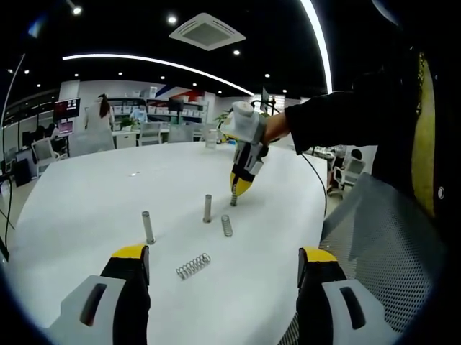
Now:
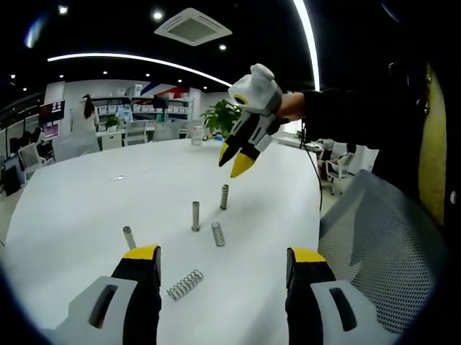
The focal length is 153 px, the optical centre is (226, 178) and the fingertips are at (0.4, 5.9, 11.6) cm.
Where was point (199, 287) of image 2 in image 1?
[206, 269]
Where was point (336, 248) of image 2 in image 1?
[337, 245]
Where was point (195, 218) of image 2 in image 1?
[207, 211]
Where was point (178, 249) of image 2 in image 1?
[189, 236]
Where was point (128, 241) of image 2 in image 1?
[145, 224]
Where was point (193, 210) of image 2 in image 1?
[205, 203]
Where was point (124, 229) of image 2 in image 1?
[143, 213]
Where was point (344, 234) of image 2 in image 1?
[345, 233]
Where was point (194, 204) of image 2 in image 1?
[207, 197]
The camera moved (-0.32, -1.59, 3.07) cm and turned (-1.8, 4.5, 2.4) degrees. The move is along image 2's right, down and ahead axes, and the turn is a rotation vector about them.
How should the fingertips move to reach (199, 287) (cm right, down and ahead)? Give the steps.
In image 1: (206, 269)
Lens distortion: too large to triangulate
Depth by eye ≈ 15.6 cm
Right of the camera ≈ -3.5 cm
Down from the camera ≈ 14.1 cm
From the fingertips = (right, down, depth) - fingertips = (-3.5, 14.1, 15.6) - (0.4, 5.9, 11.6) = (-3.9, 8.2, 4.0) cm
Is that point where the fingertips would close? no
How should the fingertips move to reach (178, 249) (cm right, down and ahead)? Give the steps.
In image 1: (189, 236)
Lens distortion: too large to triangulate
Depth by eye ≈ 21.6 cm
Right of the camera ≈ -7.8 cm
Down from the camera ≈ 11.4 cm
From the fingertips = (right, down, depth) - fingertips = (-7.8, 11.4, 21.6) - (0.4, 5.9, 11.6) = (-8.2, 5.5, 10.0) cm
Is that point where the fingertips would close? no
